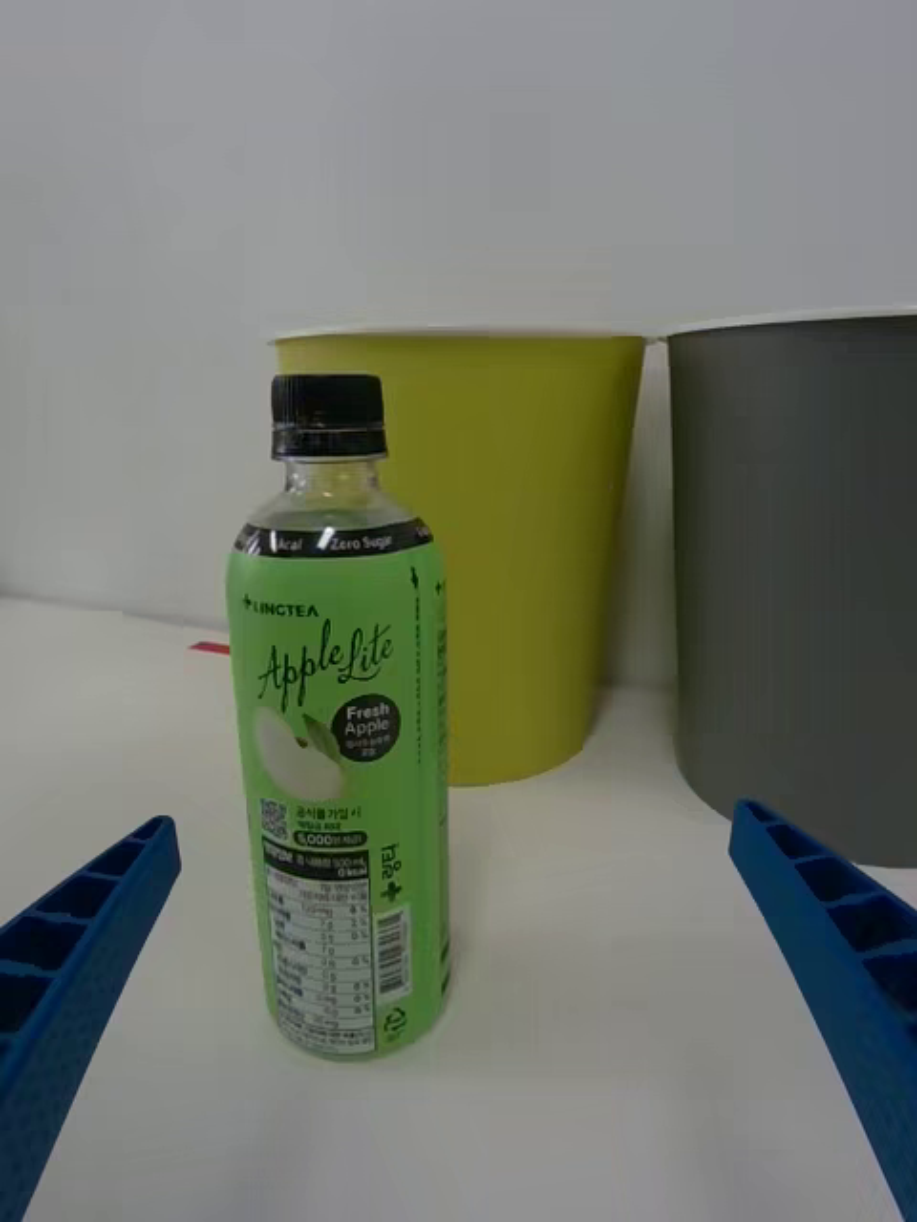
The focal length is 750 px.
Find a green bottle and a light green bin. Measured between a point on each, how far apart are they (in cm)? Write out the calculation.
Green bottle: at (346, 724), depth ≈ 19.9 cm
Light green bin: at (509, 535), depth ≈ 35.0 cm
Difference across the image ≈ 8.5 cm
Depth difference = 35.0 - 19.9 = 15.1 cm
Total distance = √(difference across the image² + depth difference²) = √(8.5² + 15.1²) = 17.3 cm
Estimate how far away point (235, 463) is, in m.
0.59
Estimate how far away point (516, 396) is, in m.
0.32
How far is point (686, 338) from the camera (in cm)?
32.0
